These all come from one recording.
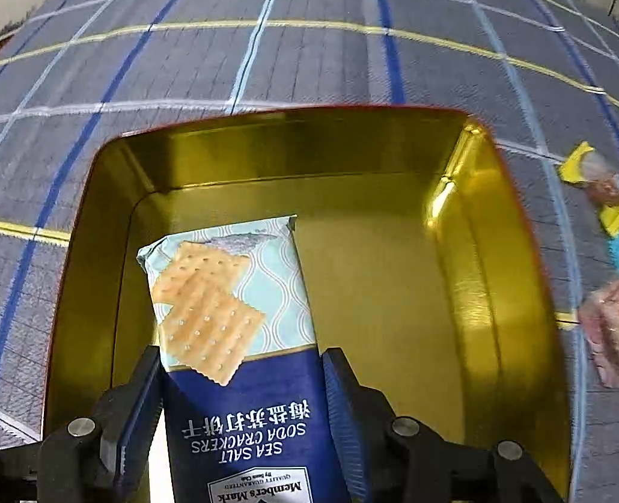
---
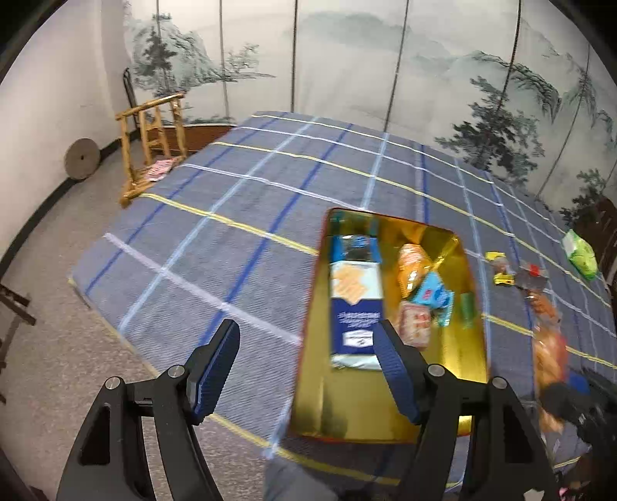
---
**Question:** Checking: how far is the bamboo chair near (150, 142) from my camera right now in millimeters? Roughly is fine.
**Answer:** 952mm.

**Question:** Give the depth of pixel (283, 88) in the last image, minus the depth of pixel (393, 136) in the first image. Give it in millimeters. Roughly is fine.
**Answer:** 850mm.

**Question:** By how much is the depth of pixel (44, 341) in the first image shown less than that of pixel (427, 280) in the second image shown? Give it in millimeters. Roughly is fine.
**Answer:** 91mm.

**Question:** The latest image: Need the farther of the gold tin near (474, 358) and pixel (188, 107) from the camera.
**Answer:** Pixel (188, 107).

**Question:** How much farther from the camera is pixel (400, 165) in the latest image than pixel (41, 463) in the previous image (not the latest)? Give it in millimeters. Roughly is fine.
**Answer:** 408mm.

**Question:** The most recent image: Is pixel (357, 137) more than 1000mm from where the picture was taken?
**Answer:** No.

